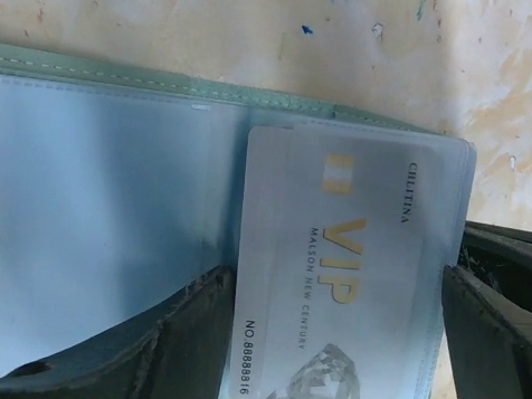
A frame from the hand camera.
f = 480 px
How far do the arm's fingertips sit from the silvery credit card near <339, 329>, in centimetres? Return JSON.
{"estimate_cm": 1.5}
